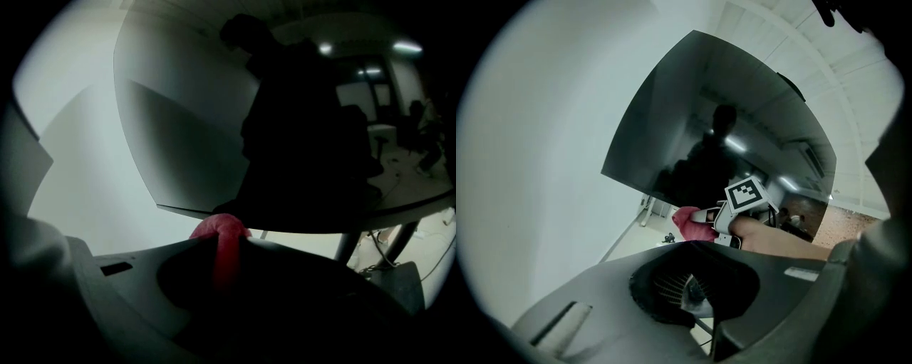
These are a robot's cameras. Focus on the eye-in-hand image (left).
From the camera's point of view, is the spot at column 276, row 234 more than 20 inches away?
Yep

